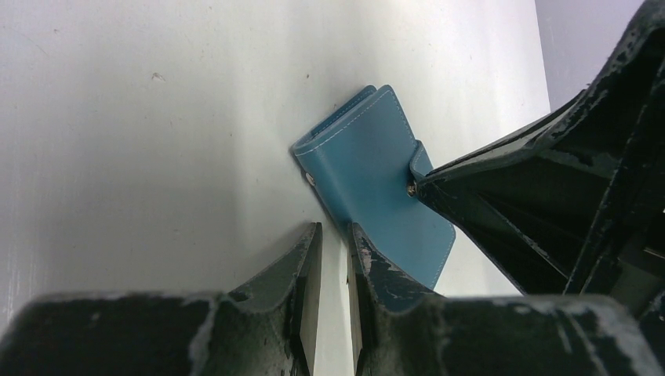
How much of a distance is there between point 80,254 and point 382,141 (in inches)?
4.87

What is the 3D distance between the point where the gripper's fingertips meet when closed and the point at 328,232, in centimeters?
1.1

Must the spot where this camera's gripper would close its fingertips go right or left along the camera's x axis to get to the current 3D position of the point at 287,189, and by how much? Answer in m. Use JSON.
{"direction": "left", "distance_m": 0.020}

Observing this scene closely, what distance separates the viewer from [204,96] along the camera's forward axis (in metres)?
0.12

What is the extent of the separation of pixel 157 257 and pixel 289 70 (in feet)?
0.32

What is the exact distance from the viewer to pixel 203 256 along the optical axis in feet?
0.38

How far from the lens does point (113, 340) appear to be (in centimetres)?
3.1

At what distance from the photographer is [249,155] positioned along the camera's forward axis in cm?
13.5

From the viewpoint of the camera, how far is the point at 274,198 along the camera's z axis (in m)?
0.14

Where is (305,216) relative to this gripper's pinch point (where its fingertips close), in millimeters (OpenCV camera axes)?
(-13, -6, 2)

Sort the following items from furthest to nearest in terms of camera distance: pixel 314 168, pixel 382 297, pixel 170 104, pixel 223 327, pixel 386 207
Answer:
pixel 386 207 → pixel 314 168 → pixel 170 104 → pixel 382 297 → pixel 223 327

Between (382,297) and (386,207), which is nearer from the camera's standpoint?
(382,297)

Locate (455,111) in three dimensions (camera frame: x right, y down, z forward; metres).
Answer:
(0.094, -0.062, 0.271)

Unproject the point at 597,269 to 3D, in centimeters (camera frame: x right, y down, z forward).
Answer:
(6.7, 2.0, 8.6)

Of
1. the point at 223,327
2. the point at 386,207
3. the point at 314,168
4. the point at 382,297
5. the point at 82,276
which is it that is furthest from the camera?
the point at 386,207

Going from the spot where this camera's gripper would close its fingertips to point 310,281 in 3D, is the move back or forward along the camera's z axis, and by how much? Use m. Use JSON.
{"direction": "back", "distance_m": 0.049}

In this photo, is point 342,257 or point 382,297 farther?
point 342,257

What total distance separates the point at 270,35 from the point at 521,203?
124mm

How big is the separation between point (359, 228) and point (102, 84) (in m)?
0.10

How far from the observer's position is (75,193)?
9.4 cm

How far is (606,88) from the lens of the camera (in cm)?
7.5

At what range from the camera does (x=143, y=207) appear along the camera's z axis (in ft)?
0.35

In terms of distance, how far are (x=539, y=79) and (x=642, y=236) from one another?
1.596 feet

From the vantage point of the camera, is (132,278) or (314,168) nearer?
(132,278)

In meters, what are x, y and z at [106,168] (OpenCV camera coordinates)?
(-0.069, -0.006, 0.100)

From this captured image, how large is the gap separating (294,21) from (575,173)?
13.4 centimetres

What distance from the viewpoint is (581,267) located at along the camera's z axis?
9.3cm
